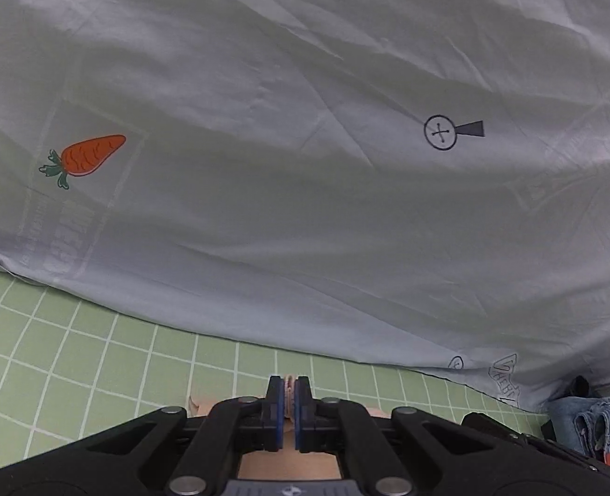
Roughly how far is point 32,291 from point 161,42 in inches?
9.31

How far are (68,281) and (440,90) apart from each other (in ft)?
1.101

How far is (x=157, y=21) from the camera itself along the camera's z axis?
0.172 metres

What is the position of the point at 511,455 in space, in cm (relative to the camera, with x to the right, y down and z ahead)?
(4.7, 4.4, 5.8)

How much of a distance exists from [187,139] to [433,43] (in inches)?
7.15

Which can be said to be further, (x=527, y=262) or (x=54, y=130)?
(x=527, y=262)

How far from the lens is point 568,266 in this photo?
0.317 metres

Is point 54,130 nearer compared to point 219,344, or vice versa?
point 54,130

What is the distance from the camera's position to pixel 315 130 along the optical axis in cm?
23.6

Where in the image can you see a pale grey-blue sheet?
(291,196)

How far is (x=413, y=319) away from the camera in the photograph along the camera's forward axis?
36.9cm

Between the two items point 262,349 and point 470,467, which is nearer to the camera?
point 470,467

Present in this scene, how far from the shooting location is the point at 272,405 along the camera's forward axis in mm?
101

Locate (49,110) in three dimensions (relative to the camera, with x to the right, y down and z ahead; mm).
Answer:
(-178, -108, 187)

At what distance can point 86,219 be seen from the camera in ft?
0.837

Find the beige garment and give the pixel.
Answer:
[290, 469]

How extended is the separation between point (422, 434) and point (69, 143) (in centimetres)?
27.6

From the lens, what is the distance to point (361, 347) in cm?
35.9

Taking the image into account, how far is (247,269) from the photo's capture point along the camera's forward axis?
315 mm
